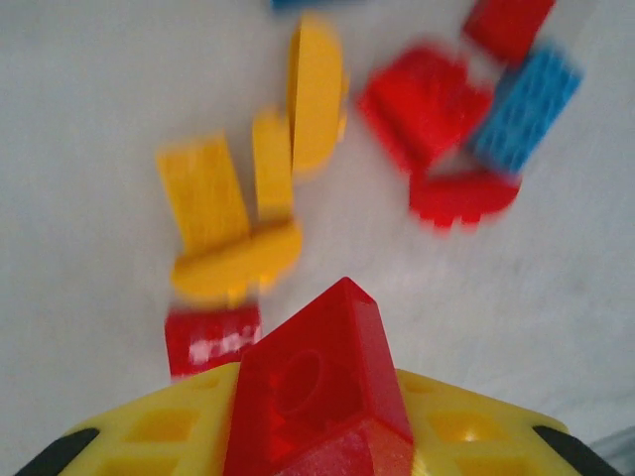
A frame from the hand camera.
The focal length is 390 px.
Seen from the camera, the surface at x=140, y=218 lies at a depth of 193 mm.
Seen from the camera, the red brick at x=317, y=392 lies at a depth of 65 mm.
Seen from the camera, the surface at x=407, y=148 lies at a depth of 186 mm.
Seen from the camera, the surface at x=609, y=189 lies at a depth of 247 mm.
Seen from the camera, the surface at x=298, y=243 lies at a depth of 180 mm.
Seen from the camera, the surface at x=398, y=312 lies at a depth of 238 mm.
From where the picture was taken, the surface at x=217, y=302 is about 208 mm away.
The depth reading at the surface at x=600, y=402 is 297 mm.
